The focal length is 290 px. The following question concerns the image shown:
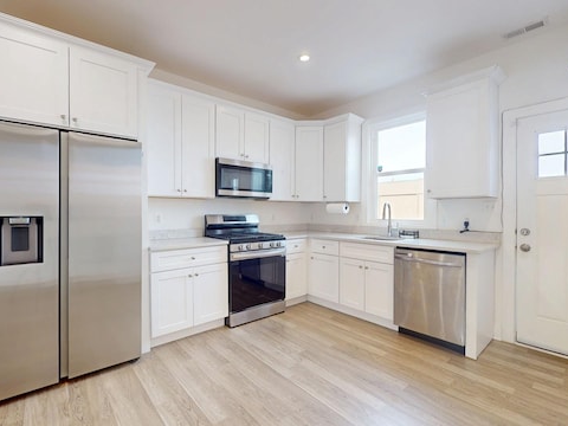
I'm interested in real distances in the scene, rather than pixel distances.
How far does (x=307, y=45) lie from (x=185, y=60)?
51.0 inches

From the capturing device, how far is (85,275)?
7.06ft

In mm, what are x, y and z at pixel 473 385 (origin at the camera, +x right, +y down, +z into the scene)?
(1371, 1243, 2115)

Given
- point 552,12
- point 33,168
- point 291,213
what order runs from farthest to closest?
point 291,213
point 552,12
point 33,168

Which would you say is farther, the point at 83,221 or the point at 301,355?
the point at 301,355

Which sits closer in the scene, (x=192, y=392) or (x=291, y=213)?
(x=192, y=392)

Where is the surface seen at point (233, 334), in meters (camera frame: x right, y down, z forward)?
(-0.51, 1.23, 2.95)

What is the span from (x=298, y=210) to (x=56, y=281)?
3.30 metres

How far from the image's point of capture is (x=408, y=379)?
2191 mm

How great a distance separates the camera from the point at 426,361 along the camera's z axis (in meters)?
2.45

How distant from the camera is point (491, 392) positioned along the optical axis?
6.67ft

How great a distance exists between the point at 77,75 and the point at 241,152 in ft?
5.77

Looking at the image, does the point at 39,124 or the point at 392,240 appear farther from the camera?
the point at 392,240

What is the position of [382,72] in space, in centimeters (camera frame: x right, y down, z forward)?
(113, -160, 333)

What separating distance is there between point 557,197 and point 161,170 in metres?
3.66

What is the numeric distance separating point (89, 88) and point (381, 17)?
7.80ft

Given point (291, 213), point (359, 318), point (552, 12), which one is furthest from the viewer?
point (291, 213)

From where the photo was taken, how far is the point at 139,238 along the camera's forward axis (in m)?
2.39

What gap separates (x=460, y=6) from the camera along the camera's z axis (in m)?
2.25

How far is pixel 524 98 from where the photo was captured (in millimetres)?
2712

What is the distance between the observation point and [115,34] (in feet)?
8.55

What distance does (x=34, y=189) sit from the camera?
1.95m

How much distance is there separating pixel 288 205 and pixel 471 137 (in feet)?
8.33
